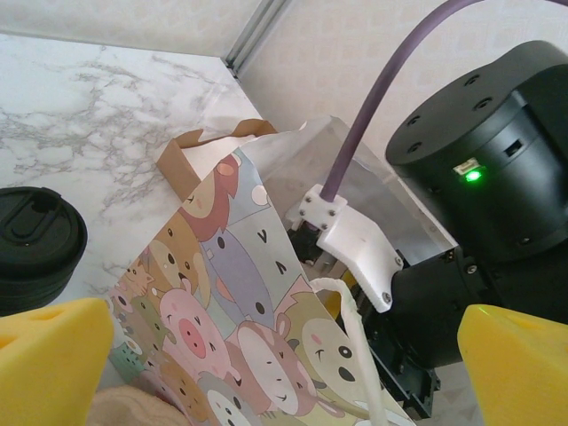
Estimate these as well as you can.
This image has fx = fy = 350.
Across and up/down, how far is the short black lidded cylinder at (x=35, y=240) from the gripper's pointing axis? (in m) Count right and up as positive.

[-0.194, -0.077]

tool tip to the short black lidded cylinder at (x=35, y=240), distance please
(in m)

0.256

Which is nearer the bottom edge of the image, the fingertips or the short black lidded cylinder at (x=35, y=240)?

the fingertips

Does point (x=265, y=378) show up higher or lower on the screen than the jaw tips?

lower

